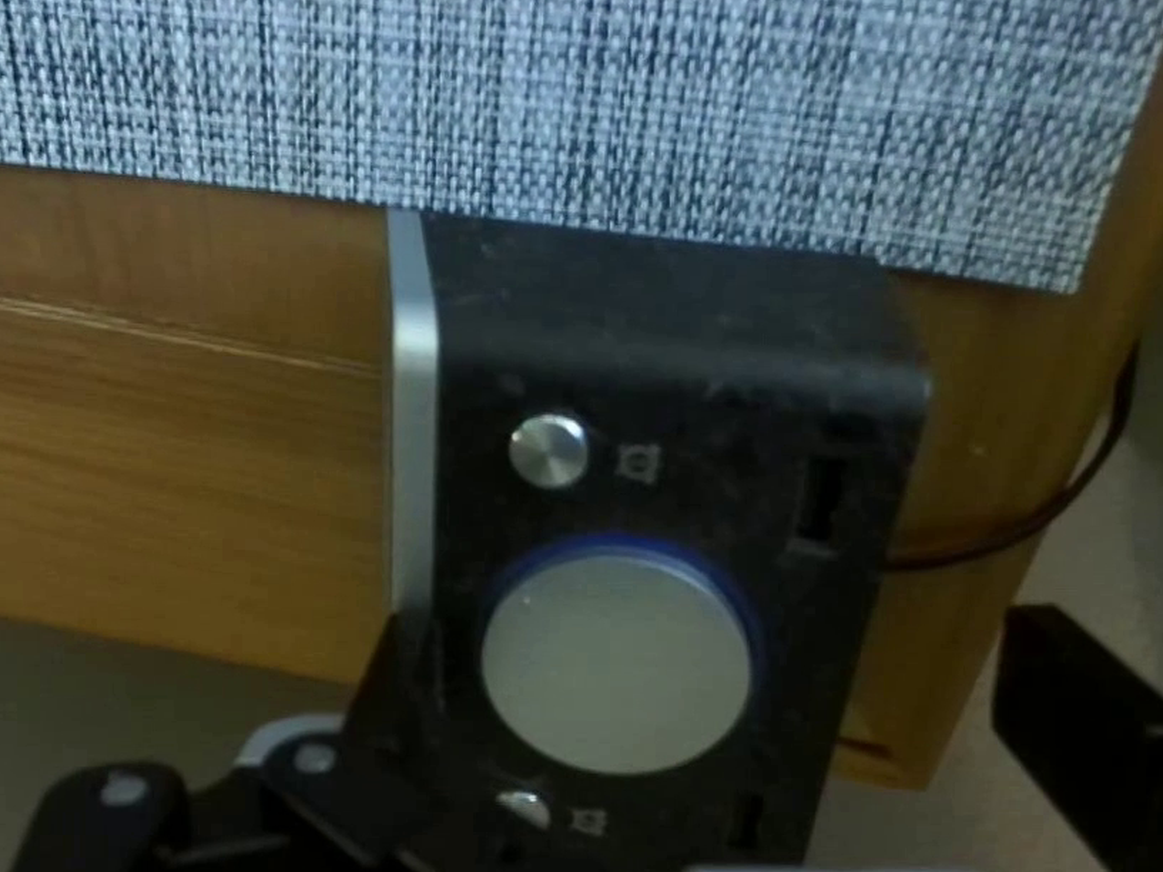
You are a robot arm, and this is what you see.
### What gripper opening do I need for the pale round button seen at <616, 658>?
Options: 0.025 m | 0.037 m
0.037 m

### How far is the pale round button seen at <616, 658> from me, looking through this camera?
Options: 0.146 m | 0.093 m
0.146 m

